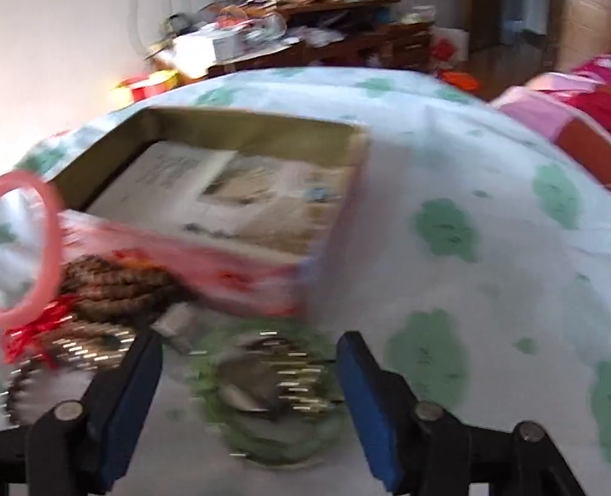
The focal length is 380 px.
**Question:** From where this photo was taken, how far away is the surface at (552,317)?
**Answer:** approx. 18.0 centimetres

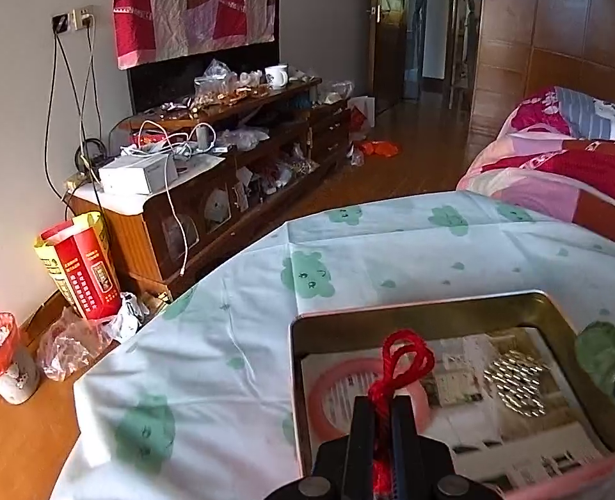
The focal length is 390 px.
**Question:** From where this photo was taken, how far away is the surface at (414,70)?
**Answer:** approx. 399.6 centimetres

